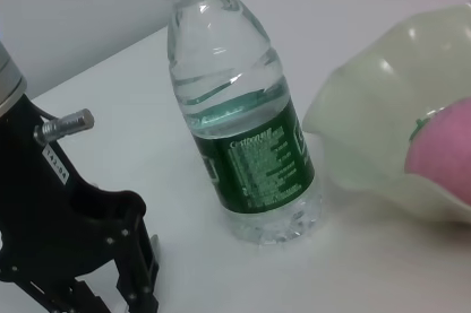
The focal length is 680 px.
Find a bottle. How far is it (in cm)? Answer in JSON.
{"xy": [243, 122], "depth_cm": 36.4}
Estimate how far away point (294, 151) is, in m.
0.380
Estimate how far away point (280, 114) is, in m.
0.369
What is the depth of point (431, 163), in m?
0.341
